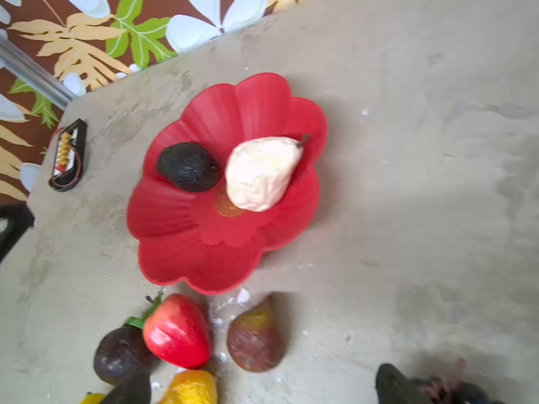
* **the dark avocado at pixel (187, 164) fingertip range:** 11 in
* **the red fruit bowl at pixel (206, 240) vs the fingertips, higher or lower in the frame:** higher
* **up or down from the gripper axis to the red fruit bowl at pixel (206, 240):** down
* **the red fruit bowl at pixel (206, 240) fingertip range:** 10 in
